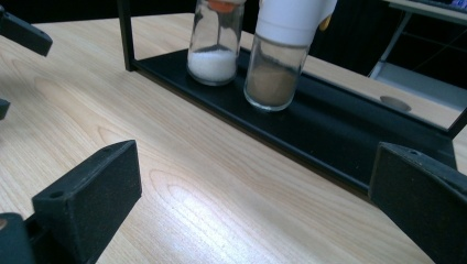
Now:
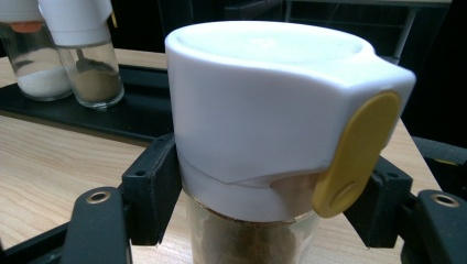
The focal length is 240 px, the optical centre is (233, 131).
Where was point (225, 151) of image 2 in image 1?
out of view
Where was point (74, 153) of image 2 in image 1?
[255, 165]
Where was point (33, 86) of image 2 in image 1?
[204, 68]
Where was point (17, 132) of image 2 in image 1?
[186, 115]
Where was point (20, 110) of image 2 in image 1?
[189, 91]
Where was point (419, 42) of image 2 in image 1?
out of view
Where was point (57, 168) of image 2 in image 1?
[246, 183]
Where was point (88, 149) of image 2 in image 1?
[268, 163]
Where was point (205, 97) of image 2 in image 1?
out of view
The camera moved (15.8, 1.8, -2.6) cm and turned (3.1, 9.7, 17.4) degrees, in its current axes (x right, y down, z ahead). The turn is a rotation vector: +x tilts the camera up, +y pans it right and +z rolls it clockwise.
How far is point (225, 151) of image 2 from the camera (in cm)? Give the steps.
Same point in image 1: out of view, so can't triangulate
Depth ~ 5.5 cm
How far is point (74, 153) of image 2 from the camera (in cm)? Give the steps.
Same point in image 1: (255, 165)
Lens distortion: small
Corrected for the turn = (255, 165) rotated by (-3.1, -9.7, -17.4) degrees = (226, 176)
Shift in x = 226 - 74 = 152 px
Pixels from centre = 226 - 233 = -7 px
Depth = (focal length * move right - pixels from centre * move ahead) / shift = (240 * 15.8 - (-7) * (-2.6)) / 152 = (3792 - 18.2) / 152 = 3773.8 / 152 = 24.8 cm
